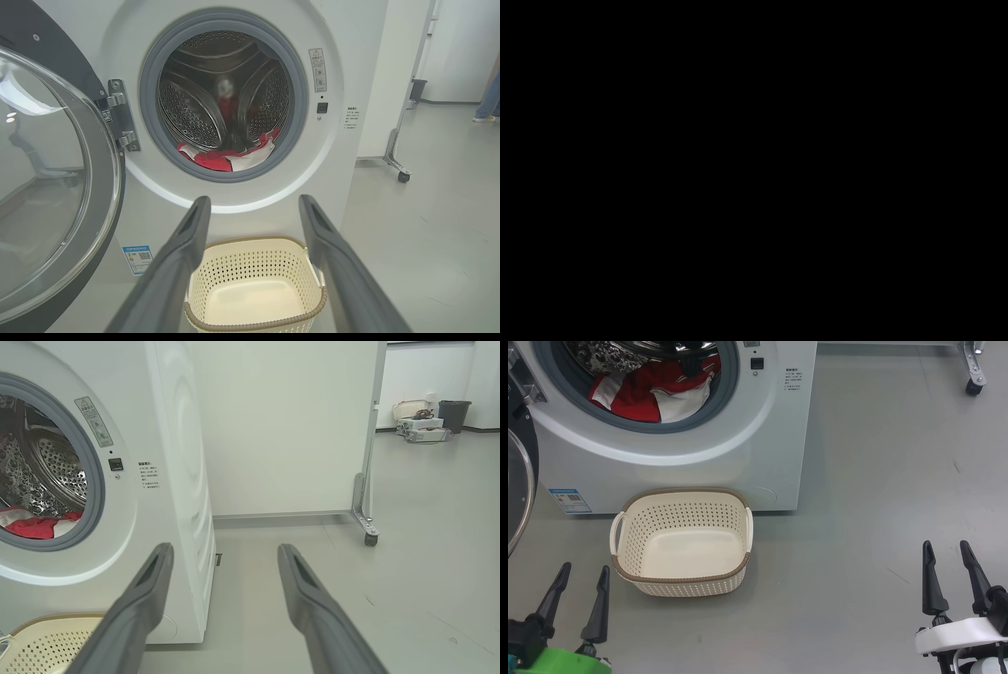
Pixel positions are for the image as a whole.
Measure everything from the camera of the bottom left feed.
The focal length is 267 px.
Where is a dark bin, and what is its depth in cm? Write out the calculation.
Location: (455, 415)
Endpoints: (437, 416), (465, 417)
Span in the image = √((465 - 437)² + (417 - 416)²) = 28 px
True span ≈ 24.8 cm
Distance = focal length × true span / span in the image = 267 × 24.8 / 28 = 236.5 cm
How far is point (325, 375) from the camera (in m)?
0.880
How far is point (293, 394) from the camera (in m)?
0.915
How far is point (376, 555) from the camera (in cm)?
93.2
